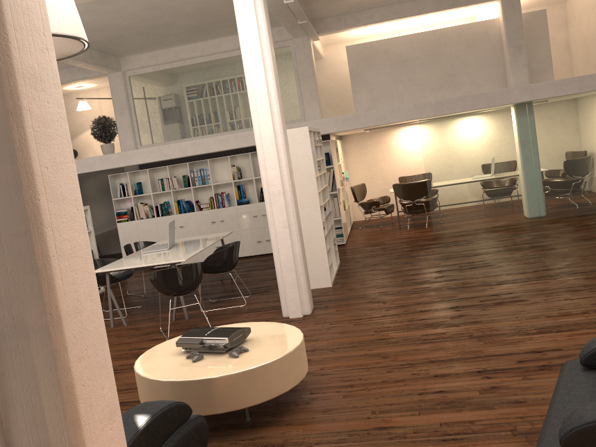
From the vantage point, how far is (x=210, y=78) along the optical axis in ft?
49.5

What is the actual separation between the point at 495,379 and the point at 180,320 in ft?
17.6

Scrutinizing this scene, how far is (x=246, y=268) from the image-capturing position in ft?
44.0

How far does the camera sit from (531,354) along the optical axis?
20.0 feet

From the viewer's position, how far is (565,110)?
13.5m

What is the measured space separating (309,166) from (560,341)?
5038mm

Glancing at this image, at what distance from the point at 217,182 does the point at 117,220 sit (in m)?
2.71

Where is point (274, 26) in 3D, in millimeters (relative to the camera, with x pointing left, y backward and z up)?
(548, -14378, 4638)

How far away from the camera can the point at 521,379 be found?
5.55 m

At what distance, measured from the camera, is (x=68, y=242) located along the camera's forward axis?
251 cm

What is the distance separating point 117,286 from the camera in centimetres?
1369

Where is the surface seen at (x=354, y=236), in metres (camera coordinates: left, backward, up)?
(-1.43, -15.70, -0.33)

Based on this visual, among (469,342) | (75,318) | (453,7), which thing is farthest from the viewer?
(453,7)

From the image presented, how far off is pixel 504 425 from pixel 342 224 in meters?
9.83

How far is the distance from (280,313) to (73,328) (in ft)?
22.2

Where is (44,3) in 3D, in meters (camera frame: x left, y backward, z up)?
(1.07, -2.55, 0.93)

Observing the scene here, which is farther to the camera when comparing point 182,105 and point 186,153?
point 182,105

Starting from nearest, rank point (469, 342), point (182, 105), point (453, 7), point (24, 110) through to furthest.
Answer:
point (24, 110) < point (469, 342) < point (453, 7) < point (182, 105)

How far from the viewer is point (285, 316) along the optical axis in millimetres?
8843

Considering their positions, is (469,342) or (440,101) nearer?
(469,342)

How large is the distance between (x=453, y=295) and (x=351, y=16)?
8.12 metres

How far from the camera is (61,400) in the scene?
2388 millimetres

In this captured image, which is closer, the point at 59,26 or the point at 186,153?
the point at 59,26
